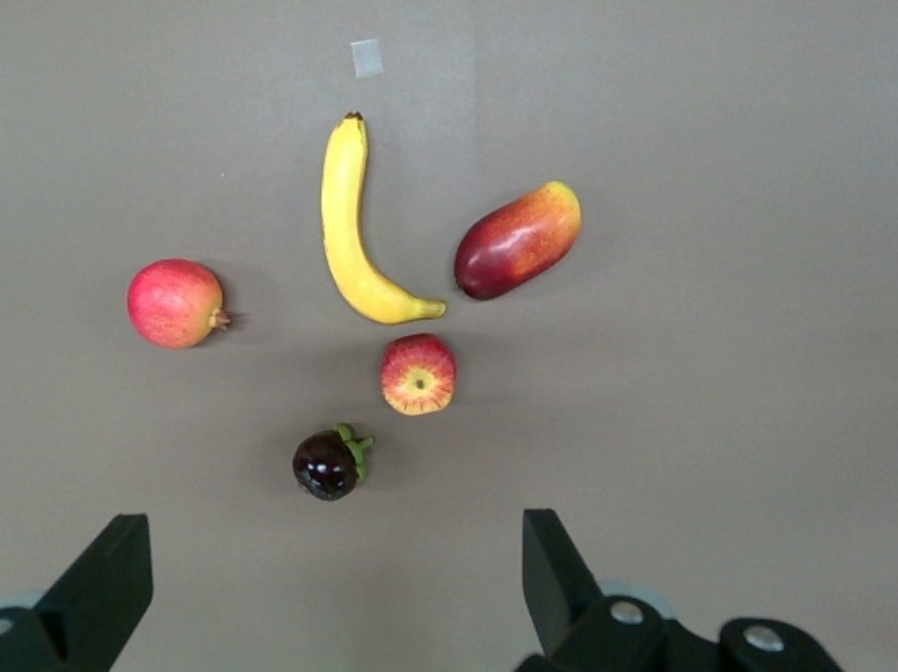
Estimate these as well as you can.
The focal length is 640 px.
1. In the camera view, does sliding the banana away from the mango mean moving it left or right?
Left
2. If this photo were flipped upside down, would the mangosteen appear below the banana?
No
3. If the mango is dragged toward the banana, which side of the mango trails, right or left?
Right
